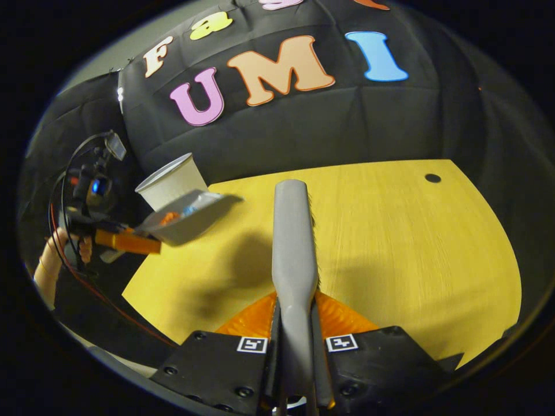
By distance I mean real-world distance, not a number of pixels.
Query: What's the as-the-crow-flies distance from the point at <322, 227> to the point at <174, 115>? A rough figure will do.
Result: approximately 83 centimetres
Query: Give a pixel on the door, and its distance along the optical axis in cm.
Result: not in frame
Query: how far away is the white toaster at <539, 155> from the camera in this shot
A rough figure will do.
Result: no white toaster in this image
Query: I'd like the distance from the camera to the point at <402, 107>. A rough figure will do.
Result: approximately 42 centimetres
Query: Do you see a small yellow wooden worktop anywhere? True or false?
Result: true
